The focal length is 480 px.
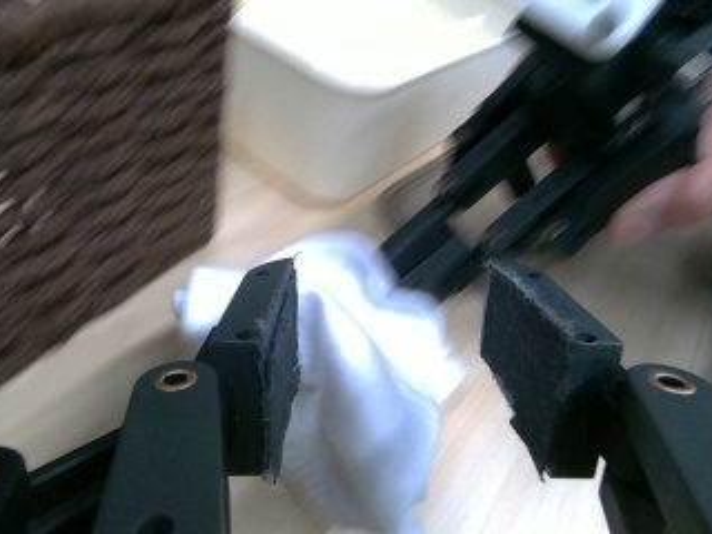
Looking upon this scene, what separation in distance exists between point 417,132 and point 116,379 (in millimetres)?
209

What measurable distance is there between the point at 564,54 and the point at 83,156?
0.552 feet

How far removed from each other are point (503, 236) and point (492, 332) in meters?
0.096

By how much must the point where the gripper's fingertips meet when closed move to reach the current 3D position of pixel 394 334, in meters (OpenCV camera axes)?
(0.006, 0.017, 0.063)

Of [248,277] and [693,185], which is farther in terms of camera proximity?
[693,185]

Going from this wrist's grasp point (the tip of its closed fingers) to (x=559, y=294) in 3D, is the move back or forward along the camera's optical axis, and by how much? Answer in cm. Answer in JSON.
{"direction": "back", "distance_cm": 2.7}

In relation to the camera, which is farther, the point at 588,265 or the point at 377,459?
the point at 588,265

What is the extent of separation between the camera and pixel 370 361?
0.142 metres

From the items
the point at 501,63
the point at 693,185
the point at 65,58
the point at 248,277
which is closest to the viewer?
the point at 248,277

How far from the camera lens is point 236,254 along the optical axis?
23.1 cm

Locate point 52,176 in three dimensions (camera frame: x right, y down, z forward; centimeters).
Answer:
(-8.8, -2.6, 13.8)

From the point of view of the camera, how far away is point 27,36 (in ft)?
0.361

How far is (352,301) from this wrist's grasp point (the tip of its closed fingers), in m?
0.062

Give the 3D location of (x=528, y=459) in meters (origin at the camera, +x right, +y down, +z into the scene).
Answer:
(0.070, 0.078, 0.196)

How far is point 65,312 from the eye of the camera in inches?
6.67

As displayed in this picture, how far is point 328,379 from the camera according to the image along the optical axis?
141mm

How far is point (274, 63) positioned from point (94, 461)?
20.3cm

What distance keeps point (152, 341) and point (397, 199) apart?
0.162 metres

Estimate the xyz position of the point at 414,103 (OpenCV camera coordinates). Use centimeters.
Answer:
(3.1, -8.7, 25.7)

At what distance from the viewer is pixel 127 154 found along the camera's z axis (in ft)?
0.517

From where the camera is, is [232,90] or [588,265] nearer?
[232,90]

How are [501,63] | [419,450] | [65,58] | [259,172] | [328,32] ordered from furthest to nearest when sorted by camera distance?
[328,32] > [501,63] > [259,172] > [419,450] > [65,58]

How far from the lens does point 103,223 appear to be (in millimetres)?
165

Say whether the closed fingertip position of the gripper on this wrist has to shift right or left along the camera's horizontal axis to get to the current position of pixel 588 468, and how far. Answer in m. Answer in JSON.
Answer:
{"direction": "right", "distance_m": 0.030}

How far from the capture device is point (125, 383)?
0.175 m

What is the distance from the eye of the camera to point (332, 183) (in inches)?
10.25
